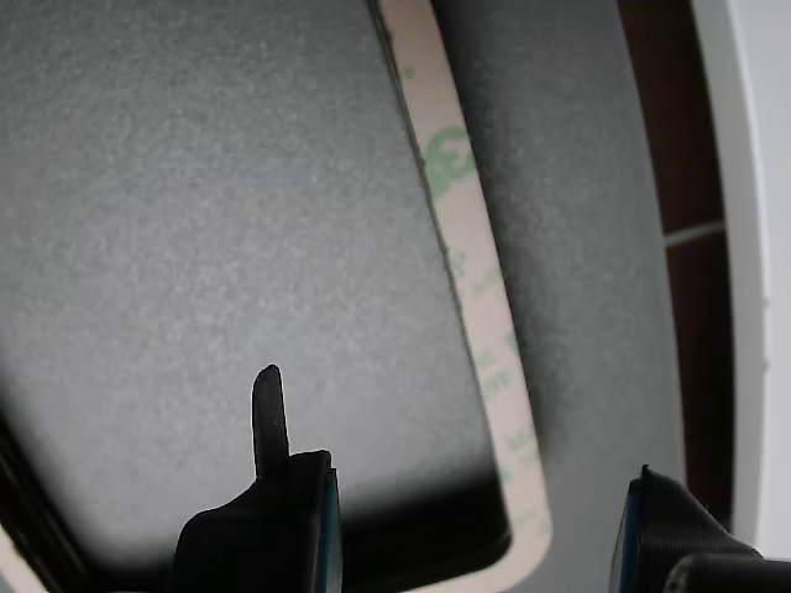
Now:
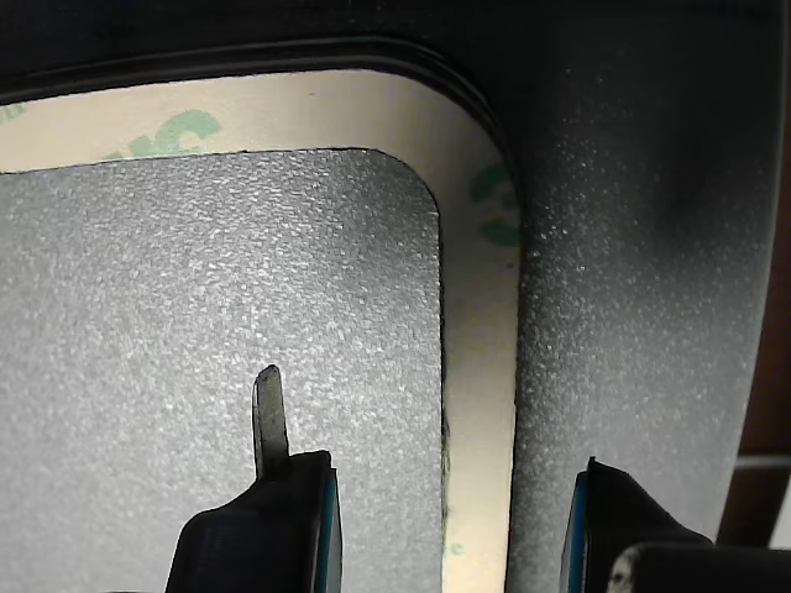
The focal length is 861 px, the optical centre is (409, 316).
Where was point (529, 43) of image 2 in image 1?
out of view
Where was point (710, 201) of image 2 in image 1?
out of view
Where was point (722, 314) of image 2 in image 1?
out of view
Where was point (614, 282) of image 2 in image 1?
out of view
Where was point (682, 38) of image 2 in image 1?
out of view
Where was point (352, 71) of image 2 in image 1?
out of view
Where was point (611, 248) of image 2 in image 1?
out of view
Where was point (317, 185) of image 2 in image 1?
out of view
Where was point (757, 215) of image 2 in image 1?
out of view
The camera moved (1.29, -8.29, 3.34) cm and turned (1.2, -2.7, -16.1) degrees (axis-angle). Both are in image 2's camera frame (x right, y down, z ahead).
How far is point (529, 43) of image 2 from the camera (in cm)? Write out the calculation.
In image 1: out of view, so can't triangulate
Estimated depth ≈ 13.2 cm
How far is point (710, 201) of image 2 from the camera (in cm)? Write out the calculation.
In image 1: out of view, so can't triangulate
Estimated depth ≈ 14.3 cm
